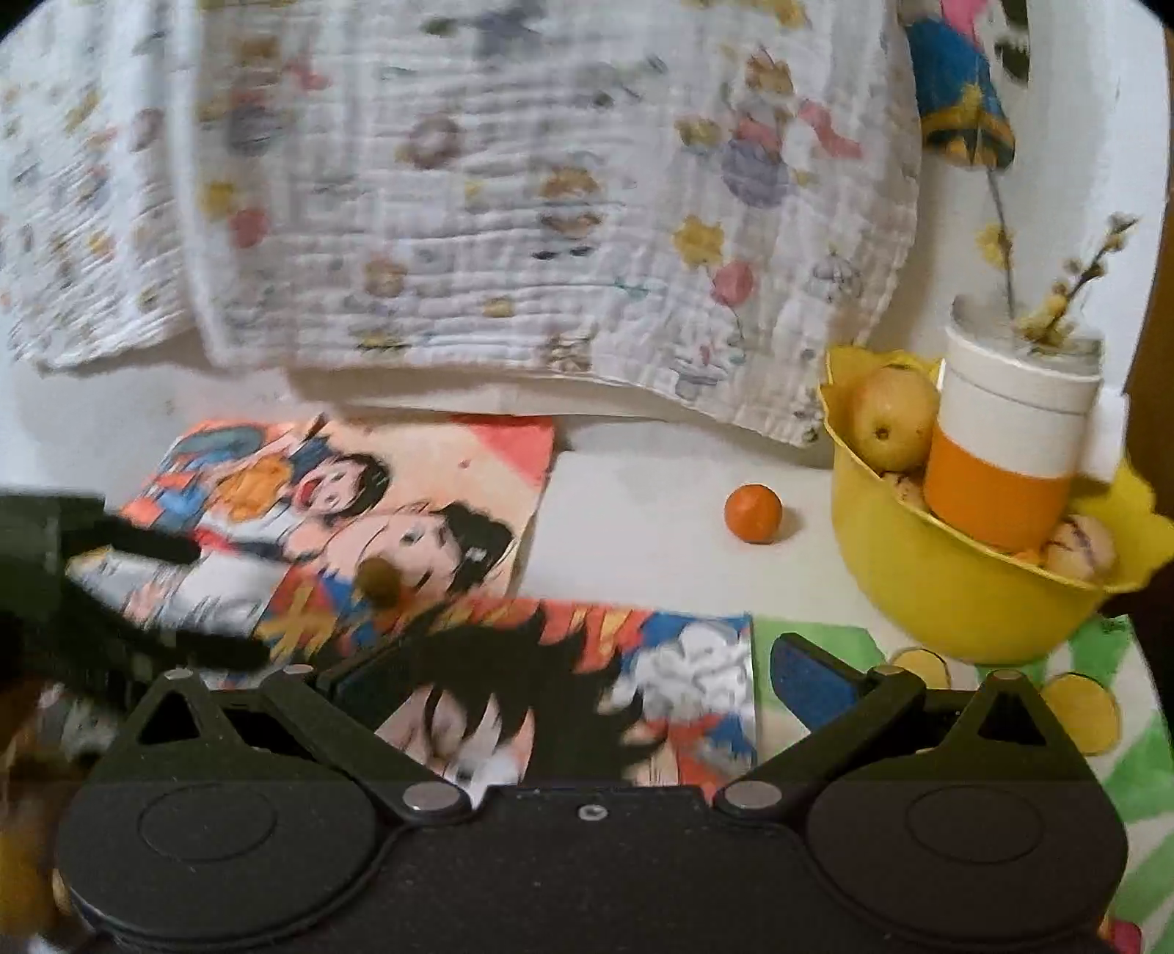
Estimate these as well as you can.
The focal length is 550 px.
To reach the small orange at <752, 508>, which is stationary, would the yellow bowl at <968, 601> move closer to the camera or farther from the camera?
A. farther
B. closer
A. farther
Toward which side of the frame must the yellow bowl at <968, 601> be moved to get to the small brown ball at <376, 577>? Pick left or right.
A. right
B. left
B. left
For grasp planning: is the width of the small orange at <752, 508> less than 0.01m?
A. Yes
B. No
B. No
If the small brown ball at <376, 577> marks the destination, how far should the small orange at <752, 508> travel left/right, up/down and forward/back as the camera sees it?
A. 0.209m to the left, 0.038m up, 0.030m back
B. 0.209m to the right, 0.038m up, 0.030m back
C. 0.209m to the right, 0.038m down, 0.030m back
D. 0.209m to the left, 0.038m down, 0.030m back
D. 0.209m to the left, 0.038m down, 0.030m back
